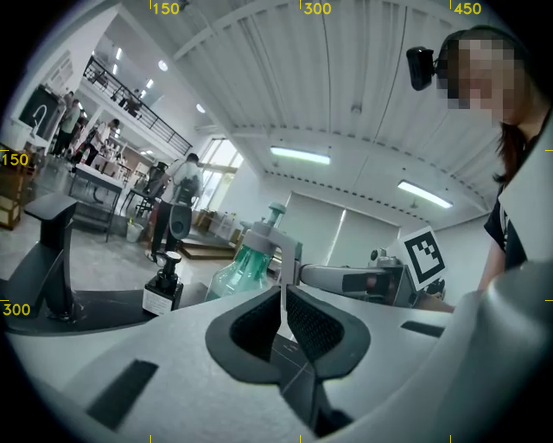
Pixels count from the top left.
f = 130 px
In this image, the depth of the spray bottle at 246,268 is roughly 0.8 ft.
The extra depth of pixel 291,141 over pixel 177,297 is 6.8 ft.
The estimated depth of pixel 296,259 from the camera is 0.7 ft.
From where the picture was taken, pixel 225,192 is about 15.0 ft away.
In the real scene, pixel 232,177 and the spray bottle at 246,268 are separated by 17.2 ft, point to point.
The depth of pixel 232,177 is 15.8 ft.
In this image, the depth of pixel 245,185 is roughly 14.4 ft.
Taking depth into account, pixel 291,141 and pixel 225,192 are 10.6 ft apart.
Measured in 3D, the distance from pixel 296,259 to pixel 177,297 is 0.9 ft.
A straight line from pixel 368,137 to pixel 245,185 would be 12.6 ft long.
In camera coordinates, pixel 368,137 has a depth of 5.1 ft.
